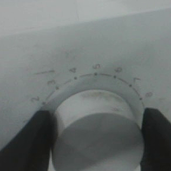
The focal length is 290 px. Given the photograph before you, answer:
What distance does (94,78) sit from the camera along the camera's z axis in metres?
0.121

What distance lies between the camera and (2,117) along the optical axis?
12.1 centimetres

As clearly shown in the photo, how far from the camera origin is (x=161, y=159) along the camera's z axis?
3.70 inches

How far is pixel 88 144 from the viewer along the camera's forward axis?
0.112 meters

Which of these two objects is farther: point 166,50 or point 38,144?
point 166,50

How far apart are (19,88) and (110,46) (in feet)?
0.129

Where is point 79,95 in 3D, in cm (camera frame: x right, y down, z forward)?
(-0.2, 0.4, 11.9)

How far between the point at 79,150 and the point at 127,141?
0.018m

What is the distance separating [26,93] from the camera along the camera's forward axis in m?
0.119

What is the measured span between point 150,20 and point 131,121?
0.040 meters

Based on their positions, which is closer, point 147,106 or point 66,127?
point 66,127

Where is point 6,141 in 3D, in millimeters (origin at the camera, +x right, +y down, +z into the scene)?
(-32, 23, 126)

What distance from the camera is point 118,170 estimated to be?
4.69 inches

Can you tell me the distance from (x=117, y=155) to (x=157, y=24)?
0.054 m

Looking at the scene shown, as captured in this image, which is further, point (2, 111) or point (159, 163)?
point (2, 111)

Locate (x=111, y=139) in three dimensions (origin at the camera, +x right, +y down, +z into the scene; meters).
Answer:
(0.010, 0.020, 0.113)

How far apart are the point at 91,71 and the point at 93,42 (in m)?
0.012

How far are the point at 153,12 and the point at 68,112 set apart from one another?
2.03 inches

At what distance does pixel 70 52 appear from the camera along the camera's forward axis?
115mm

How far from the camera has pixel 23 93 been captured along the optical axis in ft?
0.388

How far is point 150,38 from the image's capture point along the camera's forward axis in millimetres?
118
